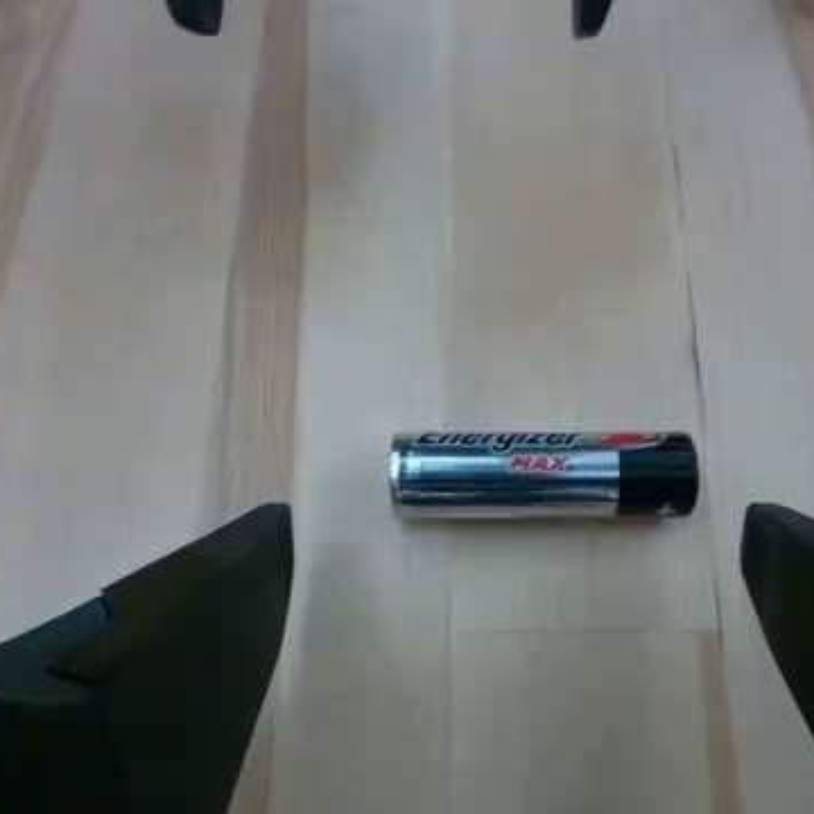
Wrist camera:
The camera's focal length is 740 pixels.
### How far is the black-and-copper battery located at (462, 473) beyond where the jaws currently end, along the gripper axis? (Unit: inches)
Close to 0.5 inches.

